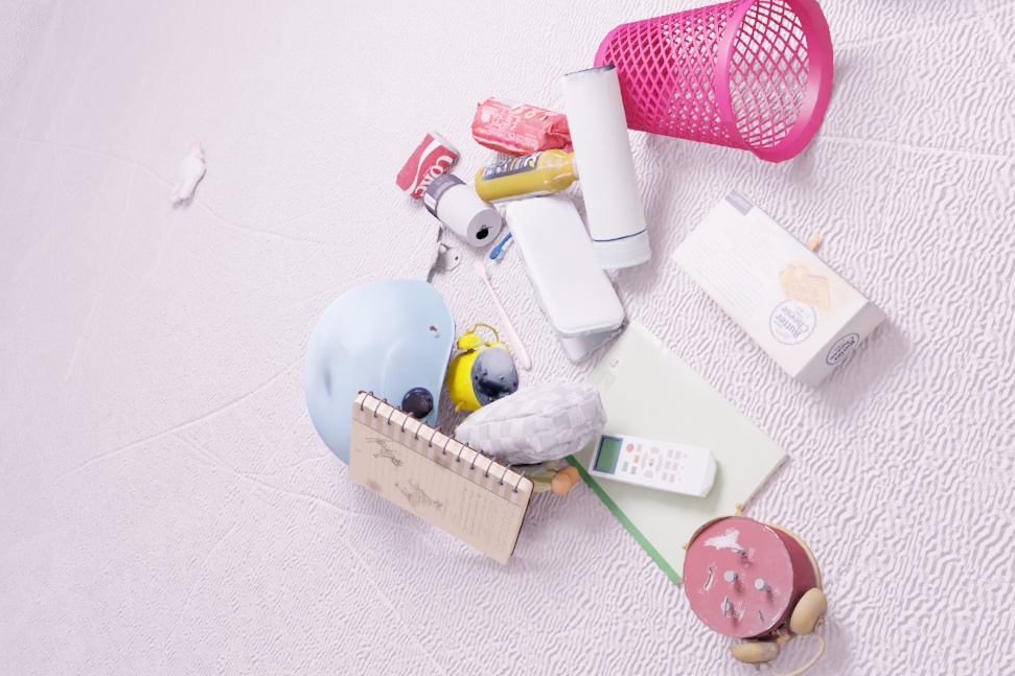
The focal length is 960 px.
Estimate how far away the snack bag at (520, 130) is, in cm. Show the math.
Edges: (472, 123), (571, 140)
Actual size across the line of sight ≈ 13.5 cm
Apparent size = √((571 - 472)² + (140 - 123)²) = 100 px
Depth = focal length · actual size / apparent size = 960 · 13.5 / 100 = 129.6 cm
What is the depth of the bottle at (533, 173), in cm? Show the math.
Edges: (474, 186), (575, 166)
Actual size across the line of sight ≈ 13.0 cm
Apparent size = √((575 - 474)² + (186 - 166)²) = 103 px
Depth = focal length · actual size / apparent size = 960 · 13.0 / 103 = 121.2 cm
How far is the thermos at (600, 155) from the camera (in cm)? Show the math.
Edges: (587, 68), (626, 267)
Actual size across the line of sight ≈ 23.5 cm
Apparent size = √((626 - 587)² + (267 - 68)²) = 203 px
Depth = focal length · actual size / apparent size = 960 · 23.5 / 203 = 111.1 cm
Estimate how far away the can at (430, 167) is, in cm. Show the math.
Edges: (447, 141), (406, 193)
Actual size across the line of sight ≈ 9.8 cm
Apparent size = √((447 - 406)² + (193 - 141)²) = 66 px
Depth = focal length · actual size / apparent size = 960 · 9.8 / 66 = 142.5 cm
